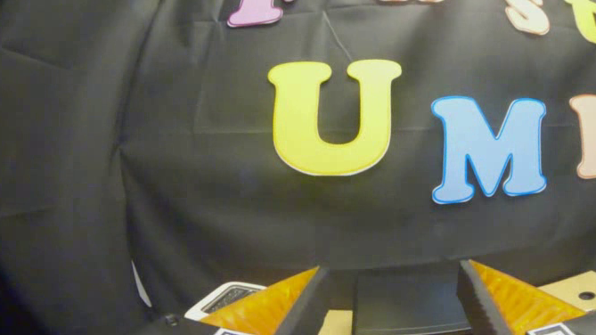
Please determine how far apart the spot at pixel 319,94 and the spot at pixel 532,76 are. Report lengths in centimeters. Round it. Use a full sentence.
Between the spot at pixel 319,94 and the spot at pixel 532,76, the distance is 63 cm.
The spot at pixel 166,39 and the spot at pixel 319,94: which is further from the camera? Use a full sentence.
Of the spot at pixel 166,39 and the spot at pixel 319,94, the more distant from the viewpoint is the spot at pixel 166,39.
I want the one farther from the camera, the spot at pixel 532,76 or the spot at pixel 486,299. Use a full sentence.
Of the two, the spot at pixel 532,76 and the spot at pixel 486,299, the farther is the spot at pixel 532,76.
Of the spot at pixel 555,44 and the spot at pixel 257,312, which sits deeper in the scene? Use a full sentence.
Of the spot at pixel 555,44 and the spot at pixel 257,312, the more distant from the viewpoint is the spot at pixel 555,44.
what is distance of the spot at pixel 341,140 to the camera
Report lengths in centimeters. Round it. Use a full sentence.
Looking through the camera, the spot at pixel 341,140 is about 70 cm away.
